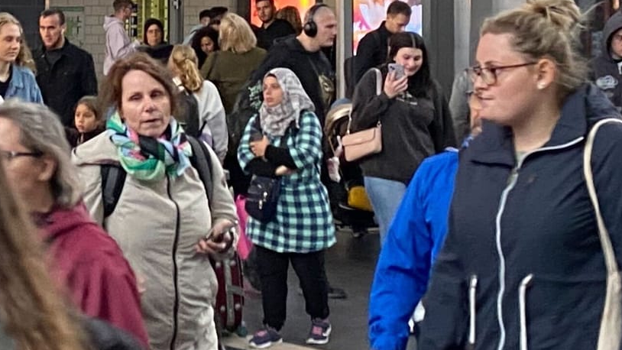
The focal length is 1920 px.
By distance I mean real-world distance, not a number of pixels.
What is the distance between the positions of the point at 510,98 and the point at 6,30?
19.8 feet

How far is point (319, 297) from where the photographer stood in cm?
1132

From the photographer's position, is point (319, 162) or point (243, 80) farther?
point (243, 80)

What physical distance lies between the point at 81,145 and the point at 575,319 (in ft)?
7.01

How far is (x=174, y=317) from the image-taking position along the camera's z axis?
5762 millimetres

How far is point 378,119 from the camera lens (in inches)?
446

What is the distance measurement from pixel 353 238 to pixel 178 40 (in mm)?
10479

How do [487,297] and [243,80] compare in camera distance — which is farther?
[243,80]

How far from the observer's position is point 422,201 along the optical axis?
5398 millimetres

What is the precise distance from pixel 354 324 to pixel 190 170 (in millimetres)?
6132

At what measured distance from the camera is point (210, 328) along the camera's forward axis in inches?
232

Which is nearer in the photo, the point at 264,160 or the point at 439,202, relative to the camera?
the point at 439,202

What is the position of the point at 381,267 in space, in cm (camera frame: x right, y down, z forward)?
(20, 27, 554)

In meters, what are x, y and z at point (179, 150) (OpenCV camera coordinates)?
(-0.40, -0.07, 5.91)

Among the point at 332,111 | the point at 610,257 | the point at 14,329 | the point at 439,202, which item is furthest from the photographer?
the point at 332,111

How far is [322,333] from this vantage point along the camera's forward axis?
11.3 meters

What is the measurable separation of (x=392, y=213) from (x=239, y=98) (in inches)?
76.9

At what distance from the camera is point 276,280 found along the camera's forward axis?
11361mm

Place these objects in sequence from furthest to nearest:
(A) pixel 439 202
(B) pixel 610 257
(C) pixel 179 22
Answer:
(C) pixel 179 22 > (A) pixel 439 202 > (B) pixel 610 257

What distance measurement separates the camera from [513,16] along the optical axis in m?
4.51

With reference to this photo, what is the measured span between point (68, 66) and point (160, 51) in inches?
82.4

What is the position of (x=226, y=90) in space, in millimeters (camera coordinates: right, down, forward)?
(-725, -724, 16456)

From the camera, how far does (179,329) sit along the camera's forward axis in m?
5.77
